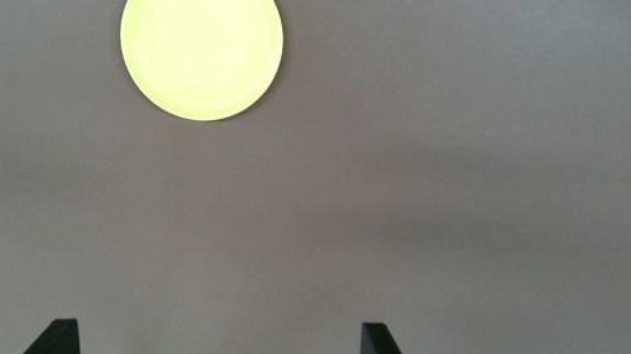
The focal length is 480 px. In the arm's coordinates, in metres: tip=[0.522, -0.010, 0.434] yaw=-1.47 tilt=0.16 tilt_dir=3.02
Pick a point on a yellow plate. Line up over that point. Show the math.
Yellow plate: at (202, 38)
Going straight down, the gripper lands at: (256, 113)
Offset right in the picture ≈ -0.062 m
Offset up in the picture ≈ 0.089 m
Picture right, in the arm's axes = (cos(yaw), sin(yaw)) = (cos(-1.47), sin(-1.47)) = (0.101, -0.995)
Picture up, in the arm's axes = (-sin(yaw), cos(yaw)) = (0.995, 0.101)
Move = offset right × picture right + offset up × picture up = -0.062 × (0.101, -0.995) + 0.089 × (0.995, 0.101) = (0.082, 0.071) m
Goal = tip + move = (0.522, -0.010) + (0.082, 0.071) = (0.604, 0.061) m
Distance to move = √(0.082² + 0.071²) = 0.108 m
Lined up already (within 0.02 m)? 0.108 ≥ 0.02, so no
